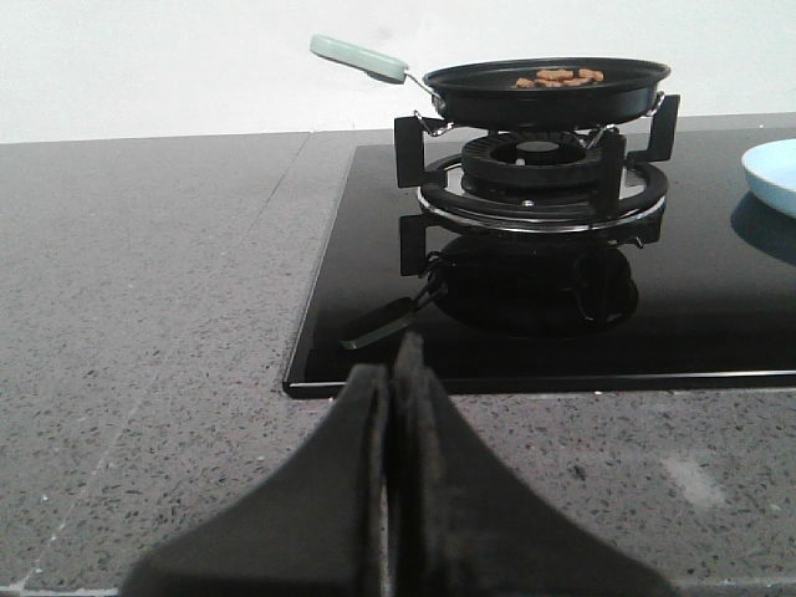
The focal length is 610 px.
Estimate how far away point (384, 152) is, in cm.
60.4
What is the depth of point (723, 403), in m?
0.235
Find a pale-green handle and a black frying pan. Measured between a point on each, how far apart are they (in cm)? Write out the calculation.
Pale-green handle: pixel (388, 69), depth ≈ 39.0 cm
Black frying pan: pixel (476, 102), depth ≈ 37.3 cm
Offset in the image plane ≈ 6.0 cm
Depth offset = 39.0 − 37.3 = 1.7 cm
Total distance = √(offset in the image plane² + depth offset²) = √(6.0² + 1.7²) = 6.2 cm
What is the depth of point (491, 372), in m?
0.254
